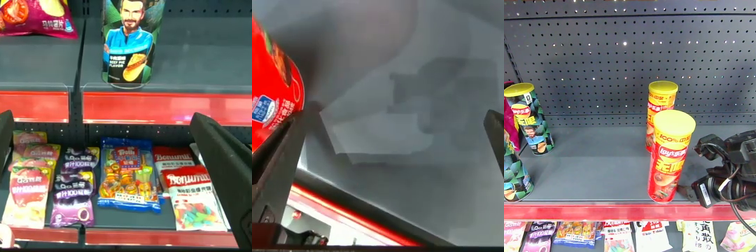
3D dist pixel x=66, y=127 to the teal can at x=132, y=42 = 19.1 in
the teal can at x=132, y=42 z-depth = 10.0 in
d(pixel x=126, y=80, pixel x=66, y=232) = 17.0 in
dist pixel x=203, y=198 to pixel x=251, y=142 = 13.1 in
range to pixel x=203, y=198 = 24.6 in
